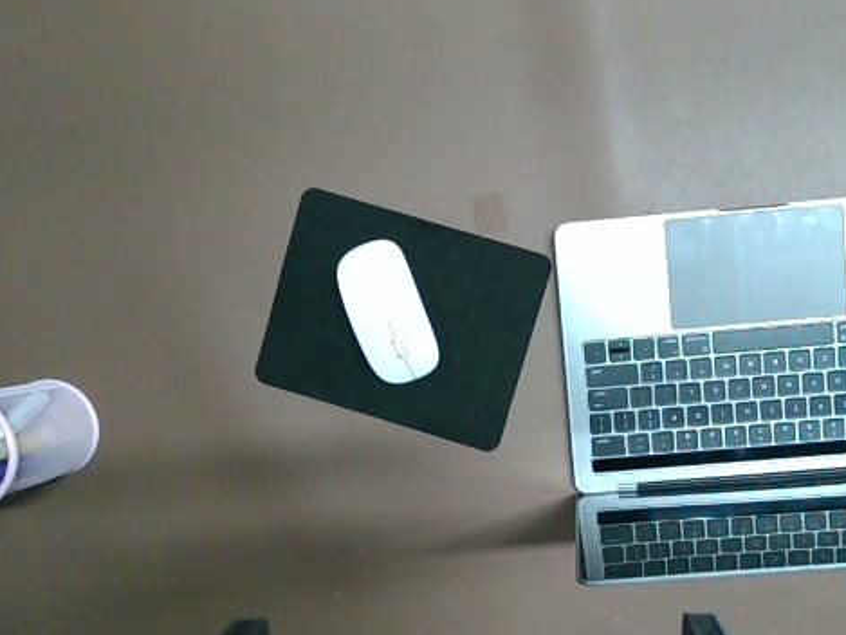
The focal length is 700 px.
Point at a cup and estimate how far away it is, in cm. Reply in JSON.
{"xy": [18, 437], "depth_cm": 50.1}
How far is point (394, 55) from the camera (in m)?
0.539
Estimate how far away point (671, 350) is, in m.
0.538
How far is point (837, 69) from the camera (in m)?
0.521
